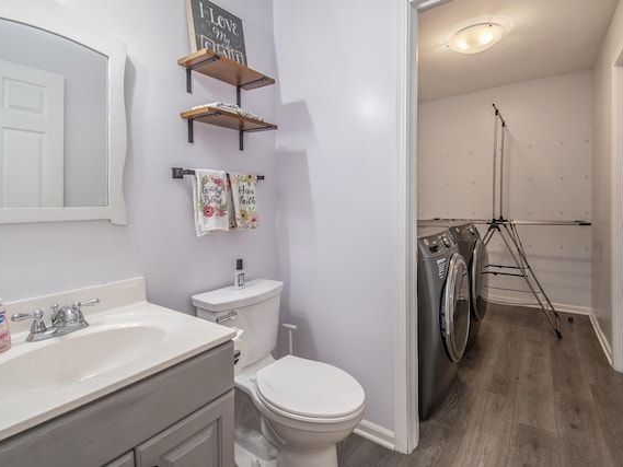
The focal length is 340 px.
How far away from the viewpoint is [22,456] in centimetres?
61

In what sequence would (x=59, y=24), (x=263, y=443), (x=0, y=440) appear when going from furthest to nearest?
(x=263, y=443)
(x=59, y=24)
(x=0, y=440)

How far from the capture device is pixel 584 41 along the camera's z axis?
2731 millimetres

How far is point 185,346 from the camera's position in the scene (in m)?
0.91

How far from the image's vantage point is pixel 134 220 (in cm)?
132

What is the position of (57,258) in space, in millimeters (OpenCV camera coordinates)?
(-842, 83, 1114)

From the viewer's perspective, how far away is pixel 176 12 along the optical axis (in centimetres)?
146

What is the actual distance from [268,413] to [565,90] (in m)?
4.09

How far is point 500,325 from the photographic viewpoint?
323 centimetres

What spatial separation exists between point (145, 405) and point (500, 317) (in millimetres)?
3545

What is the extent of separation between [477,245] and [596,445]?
1331 mm

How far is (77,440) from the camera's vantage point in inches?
26.7

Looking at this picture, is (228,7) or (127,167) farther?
(228,7)

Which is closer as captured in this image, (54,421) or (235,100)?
(54,421)

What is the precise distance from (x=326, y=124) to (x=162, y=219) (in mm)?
941

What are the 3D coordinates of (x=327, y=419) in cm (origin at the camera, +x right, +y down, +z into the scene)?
(6, 64, 116)

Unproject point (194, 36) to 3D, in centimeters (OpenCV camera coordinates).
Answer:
(-52, -87, 149)

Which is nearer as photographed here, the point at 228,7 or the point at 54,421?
the point at 54,421

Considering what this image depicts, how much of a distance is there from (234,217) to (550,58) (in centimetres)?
325

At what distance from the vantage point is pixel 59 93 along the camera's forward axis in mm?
1121

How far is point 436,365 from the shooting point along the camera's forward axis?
1.76 m

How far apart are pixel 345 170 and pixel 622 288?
2.14 meters

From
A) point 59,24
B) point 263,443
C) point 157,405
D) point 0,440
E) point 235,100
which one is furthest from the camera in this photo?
point 235,100
